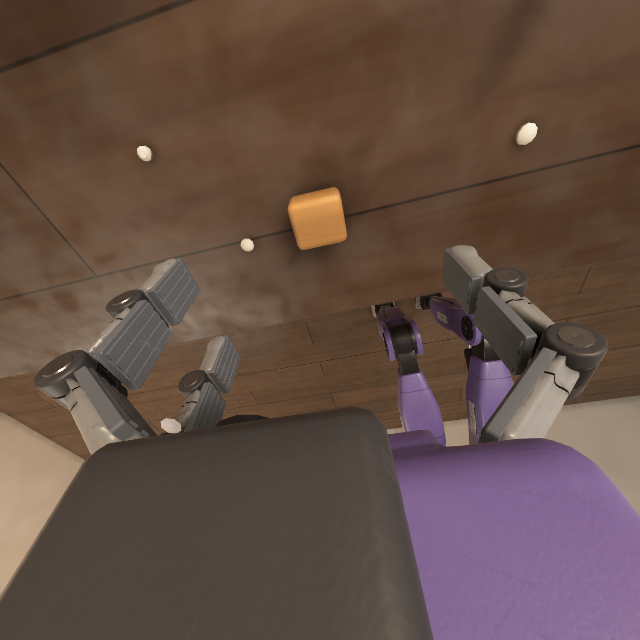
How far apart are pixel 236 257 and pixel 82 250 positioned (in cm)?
13.7

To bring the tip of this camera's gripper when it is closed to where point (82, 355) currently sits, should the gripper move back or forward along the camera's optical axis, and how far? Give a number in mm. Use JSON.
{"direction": "back", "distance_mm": 66}

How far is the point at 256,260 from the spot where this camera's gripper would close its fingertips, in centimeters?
12.7

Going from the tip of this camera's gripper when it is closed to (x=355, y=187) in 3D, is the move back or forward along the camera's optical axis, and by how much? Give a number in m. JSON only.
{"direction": "forward", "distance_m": 0.066}

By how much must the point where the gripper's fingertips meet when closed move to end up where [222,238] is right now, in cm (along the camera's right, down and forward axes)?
(-8.8, -5.6, 9.0)

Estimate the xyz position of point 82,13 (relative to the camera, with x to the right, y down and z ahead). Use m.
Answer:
(-0.136, -0.175, 0.158)

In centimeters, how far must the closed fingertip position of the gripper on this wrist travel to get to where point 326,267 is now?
11.6

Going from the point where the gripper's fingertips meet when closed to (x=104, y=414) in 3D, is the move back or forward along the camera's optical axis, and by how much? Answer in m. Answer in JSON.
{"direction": "back", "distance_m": 0.087}

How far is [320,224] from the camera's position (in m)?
0.210

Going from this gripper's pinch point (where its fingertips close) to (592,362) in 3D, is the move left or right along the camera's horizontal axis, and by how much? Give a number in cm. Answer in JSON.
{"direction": "right", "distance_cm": 7.6}

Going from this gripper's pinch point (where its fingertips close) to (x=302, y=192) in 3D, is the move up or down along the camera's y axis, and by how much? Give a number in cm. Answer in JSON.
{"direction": "up", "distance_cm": 8.6}

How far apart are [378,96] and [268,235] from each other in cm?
12.7

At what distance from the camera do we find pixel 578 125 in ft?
0.643

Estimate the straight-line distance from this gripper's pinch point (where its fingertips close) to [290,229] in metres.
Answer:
0.110

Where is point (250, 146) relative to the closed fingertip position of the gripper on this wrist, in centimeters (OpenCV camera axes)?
(-5.2, -11.0, 4.7)

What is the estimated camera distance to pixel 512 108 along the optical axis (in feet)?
0.621

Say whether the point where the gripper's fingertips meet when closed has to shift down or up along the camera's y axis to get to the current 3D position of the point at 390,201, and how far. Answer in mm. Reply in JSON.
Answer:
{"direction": "up", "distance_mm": 81}

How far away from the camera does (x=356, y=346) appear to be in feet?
4.548

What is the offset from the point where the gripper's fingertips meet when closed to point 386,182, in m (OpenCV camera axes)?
(0.051, -0.092, 0.064)

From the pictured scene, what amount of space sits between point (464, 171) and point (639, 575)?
9.69 inches
